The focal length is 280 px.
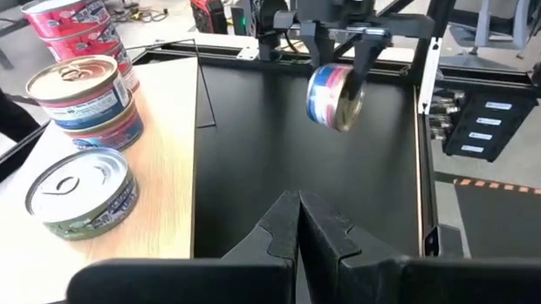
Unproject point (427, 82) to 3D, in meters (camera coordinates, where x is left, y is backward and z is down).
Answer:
(-0.316, -0.564, -0.141)

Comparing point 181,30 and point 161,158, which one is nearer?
point 161,158

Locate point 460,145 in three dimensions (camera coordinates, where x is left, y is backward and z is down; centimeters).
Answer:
(-47.0, -68.7, -1.5)

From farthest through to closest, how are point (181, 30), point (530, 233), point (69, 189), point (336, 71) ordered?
point (181, 30) → point (530, 233) → point (336, 71) → point (69, 189)

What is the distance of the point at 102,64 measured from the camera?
1.016ft

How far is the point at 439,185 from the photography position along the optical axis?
4.706ft

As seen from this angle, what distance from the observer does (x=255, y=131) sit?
56.4 cm

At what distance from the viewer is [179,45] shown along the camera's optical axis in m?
0.850

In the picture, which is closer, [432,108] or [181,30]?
[432,108]

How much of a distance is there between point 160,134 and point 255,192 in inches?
7.03

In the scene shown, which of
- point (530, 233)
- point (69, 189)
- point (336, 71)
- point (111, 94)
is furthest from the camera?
point (530, 233)

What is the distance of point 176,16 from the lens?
11.640ft

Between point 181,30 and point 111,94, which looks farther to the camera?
point 181,30

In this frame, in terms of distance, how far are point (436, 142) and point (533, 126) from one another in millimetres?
1563

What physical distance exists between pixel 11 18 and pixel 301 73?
388.1cm

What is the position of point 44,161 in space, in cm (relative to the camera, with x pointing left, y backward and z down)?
(25.6, -32.0, 1.1)

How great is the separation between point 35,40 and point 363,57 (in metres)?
4.306

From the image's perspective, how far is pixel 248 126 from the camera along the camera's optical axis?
1.884ft

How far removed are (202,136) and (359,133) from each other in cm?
30.6

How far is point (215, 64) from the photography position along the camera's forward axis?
76.6 cm

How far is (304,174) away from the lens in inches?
18.75

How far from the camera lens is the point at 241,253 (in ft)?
0.195

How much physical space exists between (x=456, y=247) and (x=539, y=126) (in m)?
2.027
